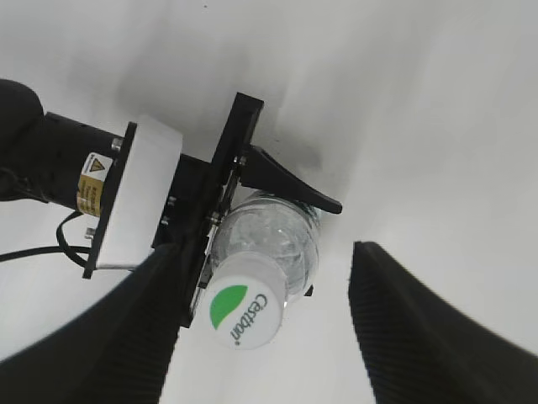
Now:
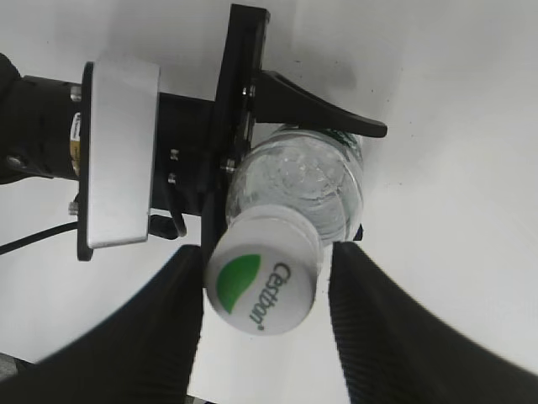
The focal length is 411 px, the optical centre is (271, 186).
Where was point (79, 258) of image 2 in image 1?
[83, 276]
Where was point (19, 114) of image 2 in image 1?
[40, 146]
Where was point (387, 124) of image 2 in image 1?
[343, 204]
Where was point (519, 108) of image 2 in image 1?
[444, 208]
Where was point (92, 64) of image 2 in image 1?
[135, 125]
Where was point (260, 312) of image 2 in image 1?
[239, 330]
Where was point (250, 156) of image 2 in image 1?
[236, 212]
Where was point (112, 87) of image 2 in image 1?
[147, 146]
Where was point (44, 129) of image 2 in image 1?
[60, 161]
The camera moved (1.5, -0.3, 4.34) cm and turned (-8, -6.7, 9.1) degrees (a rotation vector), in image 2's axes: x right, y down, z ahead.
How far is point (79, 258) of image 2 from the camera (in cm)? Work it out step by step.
Match in image 1: (83, 276)
Lens distortion: small
Without the rotation = (83, 276) rotated by (8, 6.7, -9.1) degrees = (153, 238)
Parallax in x = 153 − 79 = 74 px
Pixels from centre = 153 − 271 = -118 px
Depth = (focal length × move right − pixels from centre × move ahead) / parallax = (411 × 1.5 − (-118) × 4.34) / 74 = (616.5 − (-512.12)) / 74 = 1128.62 / 74 = 15.3 cm
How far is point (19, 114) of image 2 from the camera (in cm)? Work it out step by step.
Match in image 1: (40, 146)
Lens distortion: small
Without the rotation = (40, 146) rotated by (8, 6.7, -9.1) degrees = (89, 123)
Parallax in x = 89 − 19 = 70 px
Pixels from centre = 89 − 271 = -182 px
Depth = (focal length × move right − pixels from centre × move ahead) / parallax = (411 × 1.5 − (-182) × 4.34) / 70 = (616.5 − (-789.88)) / 70 = 1406.38 / 70 = 20.1 cm
